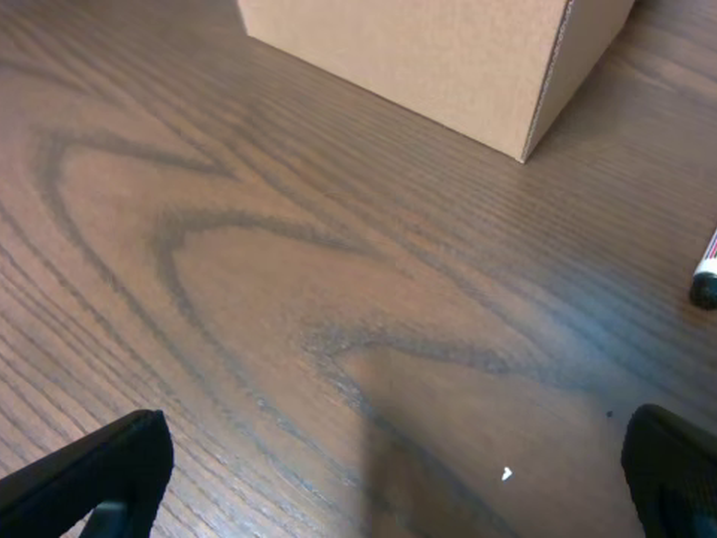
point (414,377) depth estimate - 0.19 metres
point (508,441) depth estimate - 0.17 metres
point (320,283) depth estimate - 0.21 metres
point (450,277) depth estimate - 0.21 metres
